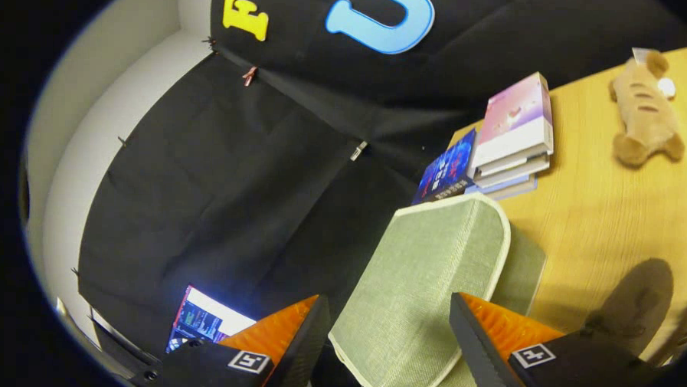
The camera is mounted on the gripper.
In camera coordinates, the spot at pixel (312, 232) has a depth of 1.055 m.
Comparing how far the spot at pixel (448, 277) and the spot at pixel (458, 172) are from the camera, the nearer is the spot at pixel (448, 277).
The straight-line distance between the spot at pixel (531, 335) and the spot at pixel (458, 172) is 0.477 m.
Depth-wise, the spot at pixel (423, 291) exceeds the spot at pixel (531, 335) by 0.159 m.
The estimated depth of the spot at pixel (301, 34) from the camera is 0.778 m.
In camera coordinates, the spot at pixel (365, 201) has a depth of 1.098 m.
